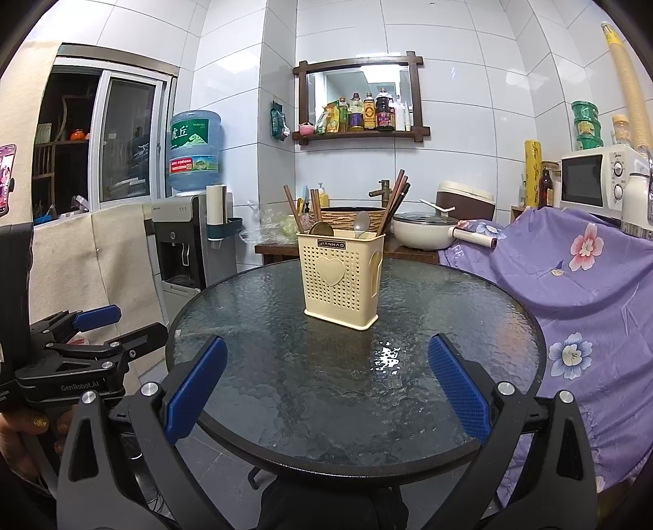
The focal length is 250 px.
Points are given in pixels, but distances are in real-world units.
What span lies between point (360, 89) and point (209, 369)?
1.562 metres

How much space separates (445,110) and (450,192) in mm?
536

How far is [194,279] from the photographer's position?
103.8cm

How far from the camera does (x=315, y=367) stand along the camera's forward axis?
32.8cm

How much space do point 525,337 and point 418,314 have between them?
8.81 inches

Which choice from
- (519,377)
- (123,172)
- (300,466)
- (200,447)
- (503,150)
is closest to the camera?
(300,466)

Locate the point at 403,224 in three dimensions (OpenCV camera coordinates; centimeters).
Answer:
(30.2, -15.1, 94.7)

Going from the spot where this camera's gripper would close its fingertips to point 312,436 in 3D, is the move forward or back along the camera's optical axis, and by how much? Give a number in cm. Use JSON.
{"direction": "forward", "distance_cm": 8.3}

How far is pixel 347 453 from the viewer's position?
190 millimetres

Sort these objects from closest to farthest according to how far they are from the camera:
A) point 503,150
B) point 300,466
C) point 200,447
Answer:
point 300,466, point 200,447, point 503,150

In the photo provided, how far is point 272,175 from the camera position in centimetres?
122.6

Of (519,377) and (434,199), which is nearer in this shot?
(519,377)

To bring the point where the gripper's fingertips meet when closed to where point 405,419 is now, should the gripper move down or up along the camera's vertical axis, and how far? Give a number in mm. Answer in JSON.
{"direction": "down", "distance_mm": 133}

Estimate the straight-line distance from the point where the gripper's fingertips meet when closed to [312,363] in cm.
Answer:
23.3

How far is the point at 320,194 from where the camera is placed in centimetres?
138.6

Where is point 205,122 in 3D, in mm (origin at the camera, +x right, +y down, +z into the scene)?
(-548, -645, 920)

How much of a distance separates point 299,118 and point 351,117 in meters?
0.343

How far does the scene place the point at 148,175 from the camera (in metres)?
1.013

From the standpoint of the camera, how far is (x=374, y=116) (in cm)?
114.9

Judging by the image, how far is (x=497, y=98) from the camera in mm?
951

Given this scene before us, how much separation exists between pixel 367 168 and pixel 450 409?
1.306m

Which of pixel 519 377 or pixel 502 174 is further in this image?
pixel 502 174

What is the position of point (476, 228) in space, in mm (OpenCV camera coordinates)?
(578, -135, 835)

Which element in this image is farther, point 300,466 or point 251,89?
point 251,89

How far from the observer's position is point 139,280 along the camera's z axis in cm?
98.5

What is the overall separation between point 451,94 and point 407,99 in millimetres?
266

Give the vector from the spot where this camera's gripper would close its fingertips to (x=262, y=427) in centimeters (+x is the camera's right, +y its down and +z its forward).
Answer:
(-6.9, 13.9, 9.2)
